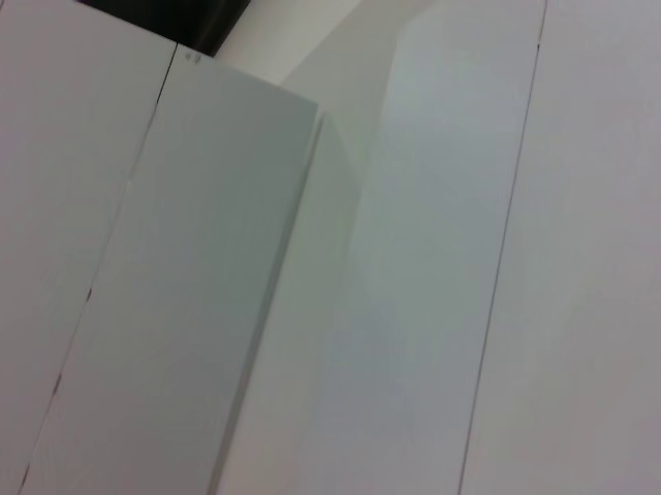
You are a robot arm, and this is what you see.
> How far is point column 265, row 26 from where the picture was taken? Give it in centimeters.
roughly 221.0 cm
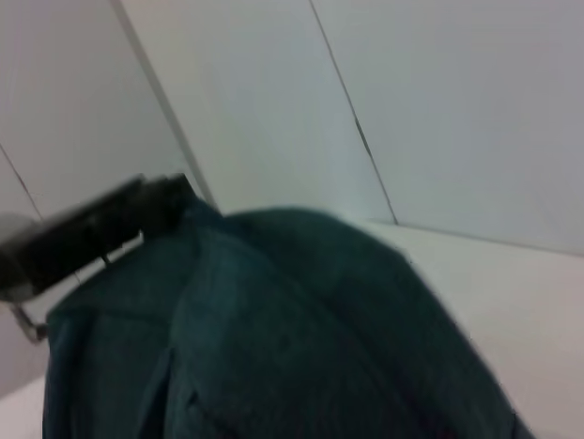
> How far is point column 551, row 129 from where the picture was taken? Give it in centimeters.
roughly 43.1 cm
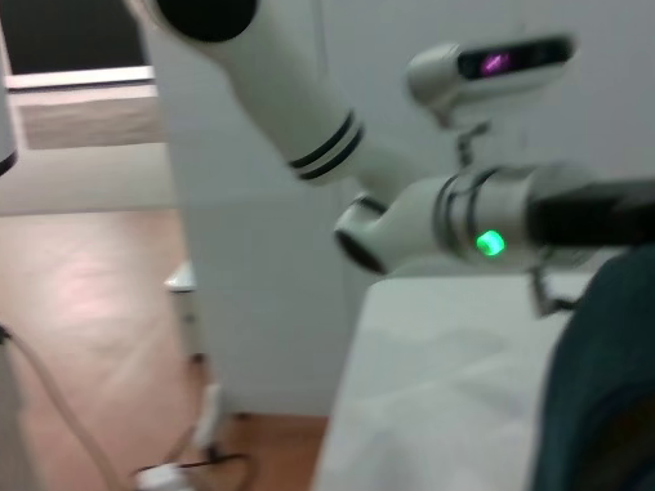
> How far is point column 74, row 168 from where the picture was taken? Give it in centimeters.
roughly 493.3 cm
